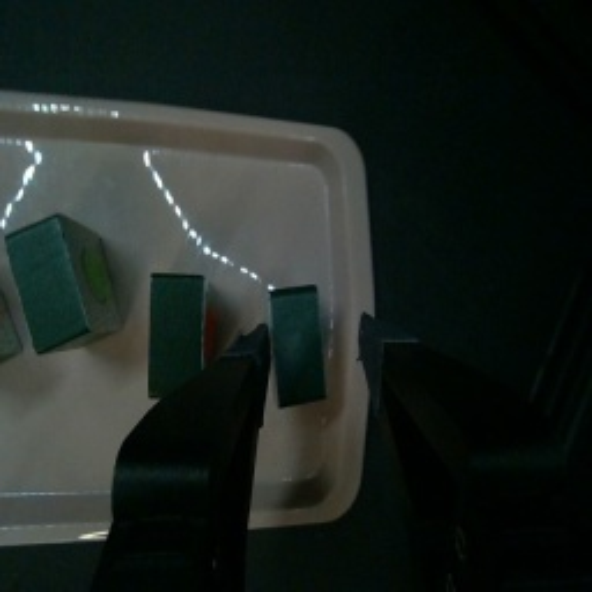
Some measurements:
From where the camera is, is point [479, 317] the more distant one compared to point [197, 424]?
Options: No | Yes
Yes
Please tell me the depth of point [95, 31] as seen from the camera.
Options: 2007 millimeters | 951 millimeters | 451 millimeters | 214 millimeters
214 millimeters
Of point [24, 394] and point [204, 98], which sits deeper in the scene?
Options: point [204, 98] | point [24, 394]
point [204, 98]
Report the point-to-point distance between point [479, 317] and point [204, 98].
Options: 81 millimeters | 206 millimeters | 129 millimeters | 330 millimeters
206 millimeters
